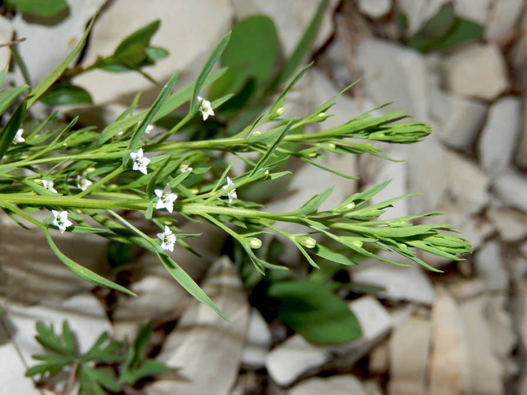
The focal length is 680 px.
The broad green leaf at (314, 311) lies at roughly nineteen centimetres from the camera.
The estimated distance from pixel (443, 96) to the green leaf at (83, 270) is seventeen centimetres.
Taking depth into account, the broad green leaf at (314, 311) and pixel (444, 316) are seven centimetres apart.
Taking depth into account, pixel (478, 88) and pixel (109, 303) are sixteen centimetres apart.
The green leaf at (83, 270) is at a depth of twelve centimetres.
